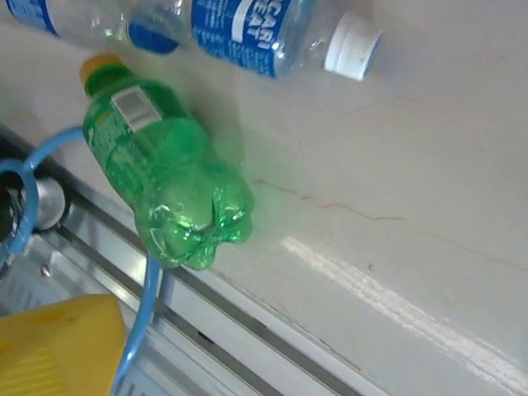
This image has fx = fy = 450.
Question: Should the barcode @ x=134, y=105 go down or up in the frame in order to reach the green plastic bottle @ x=189, y=200?
Answer: down

Question: To get the green plastic bottle @ x=189, y=200 to the Pocari Sweat bottle @ x=251, y=0, which way does it have to go in the frame: down or up?
Answer: up

Question: Relative position in the image: is the barcode right or left of the Pocari Sweat bottle @ x=251, y=0?
Answer: left

Question: To avoid the green plastic bottle @ x=189, y=200, does the gripper go right or left?
Answer: right

Question: Does a 30 centimeters forward stroke of the gripper carry the fingertips past the Pocari Sweat bottle @ x=251, y=0?
Answer: yes

